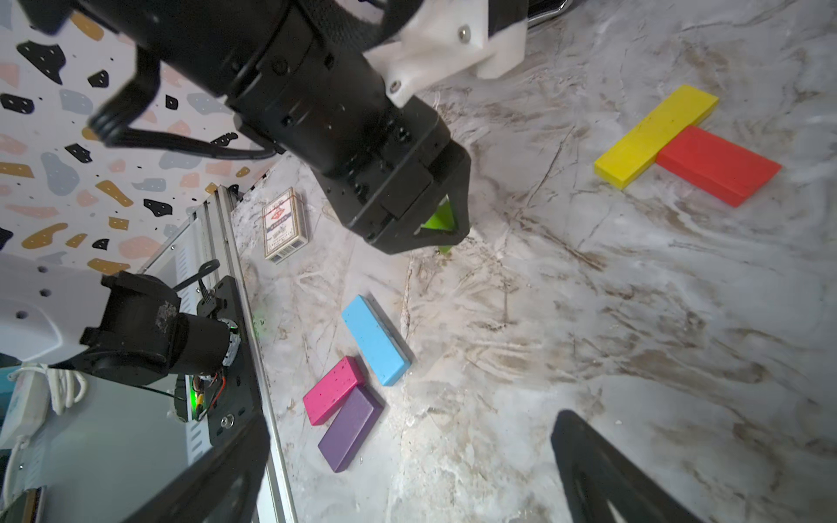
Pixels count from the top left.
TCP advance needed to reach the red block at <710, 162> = 156 mm
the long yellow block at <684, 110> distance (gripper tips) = 300 mm
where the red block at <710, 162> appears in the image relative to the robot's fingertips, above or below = above
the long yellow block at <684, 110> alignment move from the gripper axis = 212 mm right / 83 mm up
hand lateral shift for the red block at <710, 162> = 212 mm right
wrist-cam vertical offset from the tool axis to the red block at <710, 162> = 52 mm up
